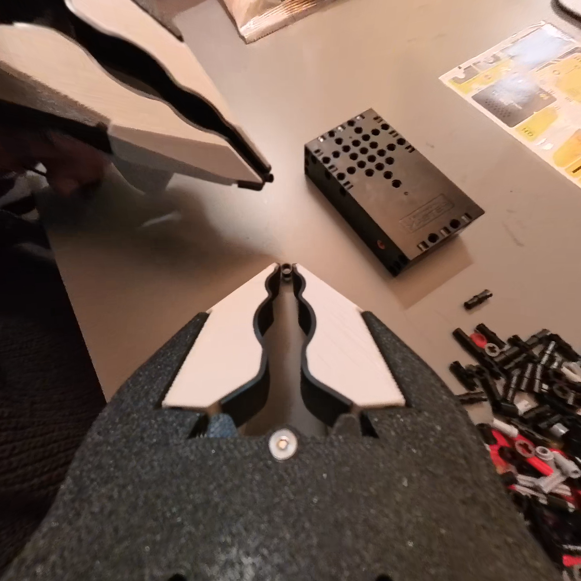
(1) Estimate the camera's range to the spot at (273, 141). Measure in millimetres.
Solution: 197 millimetres
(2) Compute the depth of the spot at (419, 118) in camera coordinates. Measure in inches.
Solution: 7.7 inches
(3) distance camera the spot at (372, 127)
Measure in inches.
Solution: 6.5 inches
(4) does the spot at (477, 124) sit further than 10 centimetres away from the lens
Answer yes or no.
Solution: Yes
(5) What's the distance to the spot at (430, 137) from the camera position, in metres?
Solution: 0.190 metres
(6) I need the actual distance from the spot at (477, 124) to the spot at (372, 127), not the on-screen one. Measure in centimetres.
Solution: 9.8 centimetres
